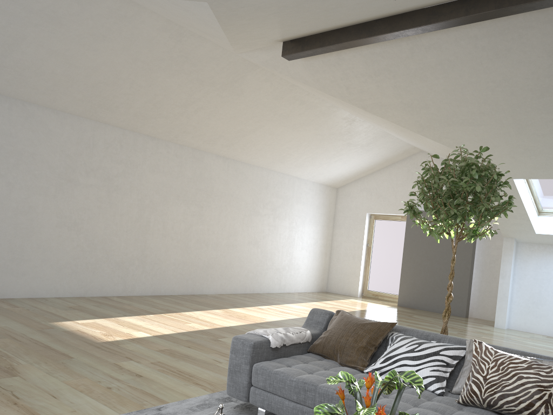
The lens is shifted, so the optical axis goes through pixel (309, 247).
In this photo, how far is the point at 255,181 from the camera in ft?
34.0

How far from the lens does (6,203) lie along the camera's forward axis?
6.62 metres

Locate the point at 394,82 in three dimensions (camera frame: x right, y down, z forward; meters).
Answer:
(1.07, -2.08, 6.05)

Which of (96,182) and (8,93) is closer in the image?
(8,93)

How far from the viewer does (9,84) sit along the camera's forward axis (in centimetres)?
629

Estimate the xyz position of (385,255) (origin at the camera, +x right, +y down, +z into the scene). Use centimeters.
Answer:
(190, 20, 1201)

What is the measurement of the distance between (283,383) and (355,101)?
485 centimetres

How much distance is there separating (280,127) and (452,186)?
6.12 meters

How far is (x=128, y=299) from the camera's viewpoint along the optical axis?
7844 millimetres

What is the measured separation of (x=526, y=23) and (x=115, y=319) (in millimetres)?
5672

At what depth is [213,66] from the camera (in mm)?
6754

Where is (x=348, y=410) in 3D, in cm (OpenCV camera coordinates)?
(20, 87, 256)

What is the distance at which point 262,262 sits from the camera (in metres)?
10.7

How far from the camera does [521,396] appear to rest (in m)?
2.38

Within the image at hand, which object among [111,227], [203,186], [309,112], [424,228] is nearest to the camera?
[424,228]

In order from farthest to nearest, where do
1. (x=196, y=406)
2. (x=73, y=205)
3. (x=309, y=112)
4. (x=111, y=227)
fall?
(x=309, y=112), (x=111, y=227), (x=73, y=205), (x=196, y=406)

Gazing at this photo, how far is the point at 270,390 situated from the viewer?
2.91 meters

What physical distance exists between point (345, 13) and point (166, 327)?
13.2ft

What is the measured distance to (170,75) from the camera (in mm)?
6769

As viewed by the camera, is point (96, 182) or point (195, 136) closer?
point (96, 182)

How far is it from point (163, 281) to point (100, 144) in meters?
2.61

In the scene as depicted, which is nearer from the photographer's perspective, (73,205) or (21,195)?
(21,195)

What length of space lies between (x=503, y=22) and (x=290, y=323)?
4637mm
